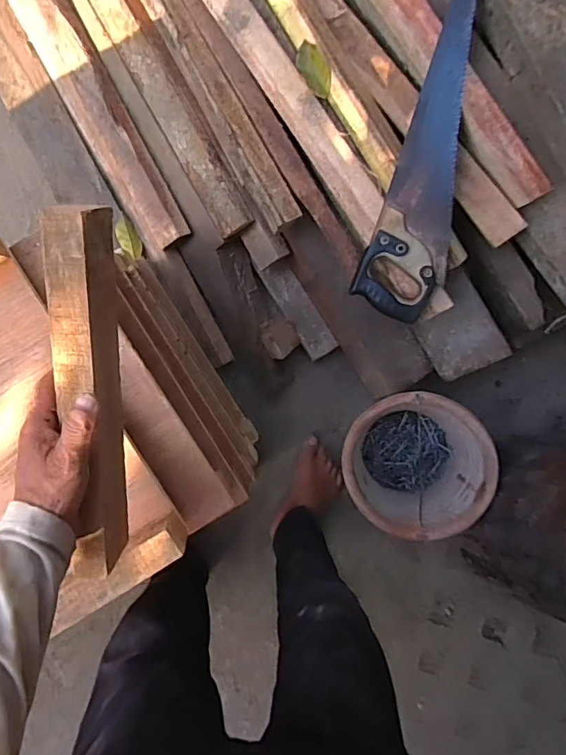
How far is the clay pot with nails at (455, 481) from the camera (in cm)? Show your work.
Endpoints: (341, 466), (499, 466)
True size ≈ 29.5 cm
Size in pixels = 499 - 341 = 158 px
Focal length ≈ 510 px
Depth = focal length × true size / size in pixels = 510 × 29.5 / 158 = 95.2 cm
